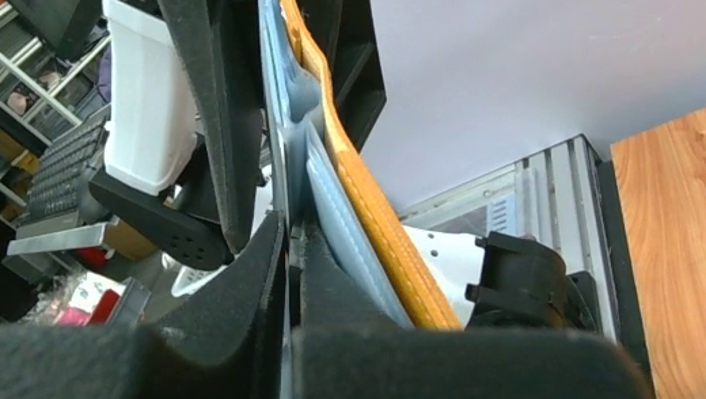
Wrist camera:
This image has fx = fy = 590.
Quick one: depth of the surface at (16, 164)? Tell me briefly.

420.1 cm.

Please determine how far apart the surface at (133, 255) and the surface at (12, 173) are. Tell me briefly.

approx 112.3 cm

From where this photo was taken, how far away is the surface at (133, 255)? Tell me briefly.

It's about 425.8 cm away.

